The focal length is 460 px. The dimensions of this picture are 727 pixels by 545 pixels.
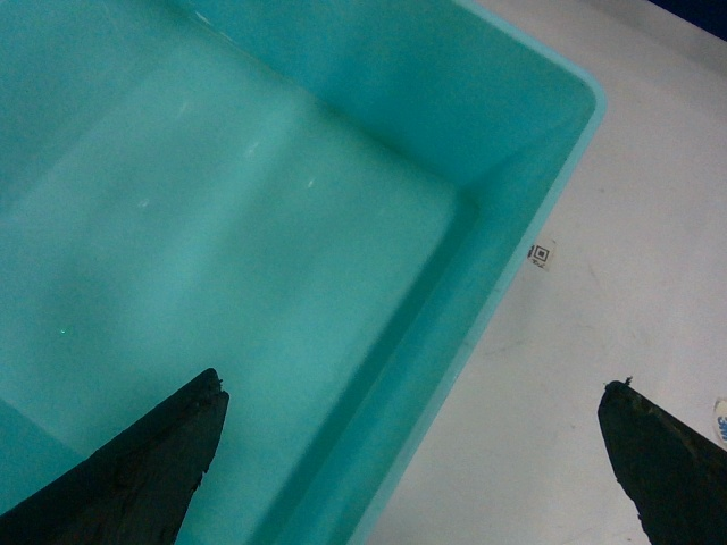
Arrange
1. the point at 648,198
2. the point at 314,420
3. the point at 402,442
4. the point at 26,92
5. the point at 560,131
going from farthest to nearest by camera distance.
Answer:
1. the point at 648,198
2. the point at 26,92
3. the point at 314,420
4. the point at 560,131
5. the point at 402,442

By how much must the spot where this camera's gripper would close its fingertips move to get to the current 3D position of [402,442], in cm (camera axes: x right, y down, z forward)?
(0.0, 2.2, 2.7)

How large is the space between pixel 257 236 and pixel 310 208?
33 millimetres

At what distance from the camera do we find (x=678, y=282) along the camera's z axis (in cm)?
27.6

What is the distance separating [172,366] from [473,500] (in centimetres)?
16.0

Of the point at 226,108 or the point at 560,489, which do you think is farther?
the point at 226,108

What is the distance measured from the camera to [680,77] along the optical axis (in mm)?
330

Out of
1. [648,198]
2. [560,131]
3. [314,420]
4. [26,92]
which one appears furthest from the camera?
[648,198]

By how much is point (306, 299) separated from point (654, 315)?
7.96 inches

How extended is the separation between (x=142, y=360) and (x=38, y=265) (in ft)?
0.24

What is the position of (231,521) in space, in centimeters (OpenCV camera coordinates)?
(-6.4, 10.9, 20.6)

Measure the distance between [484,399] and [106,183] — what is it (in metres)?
0.23

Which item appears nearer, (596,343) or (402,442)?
(402,442)

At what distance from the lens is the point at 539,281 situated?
26.1cm

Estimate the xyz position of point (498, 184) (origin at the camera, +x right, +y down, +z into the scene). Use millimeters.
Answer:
(66, -51, 239)

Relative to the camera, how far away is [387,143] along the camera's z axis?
272 mm

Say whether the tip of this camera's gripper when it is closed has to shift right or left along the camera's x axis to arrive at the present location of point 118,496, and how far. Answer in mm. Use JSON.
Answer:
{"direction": "left", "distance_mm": 46}

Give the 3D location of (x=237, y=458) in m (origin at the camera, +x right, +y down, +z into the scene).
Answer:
(-0.063, 0.083, 0.214)

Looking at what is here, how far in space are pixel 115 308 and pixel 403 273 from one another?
148 millimetres

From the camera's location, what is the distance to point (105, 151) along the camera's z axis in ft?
0.82

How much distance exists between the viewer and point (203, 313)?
231mm

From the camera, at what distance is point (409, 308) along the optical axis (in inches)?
9.52

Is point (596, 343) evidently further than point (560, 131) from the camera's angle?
Yes

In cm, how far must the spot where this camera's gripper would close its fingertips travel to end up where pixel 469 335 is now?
4.3

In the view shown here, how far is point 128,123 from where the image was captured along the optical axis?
10.10 inches

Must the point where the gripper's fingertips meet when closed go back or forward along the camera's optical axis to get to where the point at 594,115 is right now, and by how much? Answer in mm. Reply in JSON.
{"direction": "forward", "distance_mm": 65}

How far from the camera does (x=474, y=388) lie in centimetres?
23.7
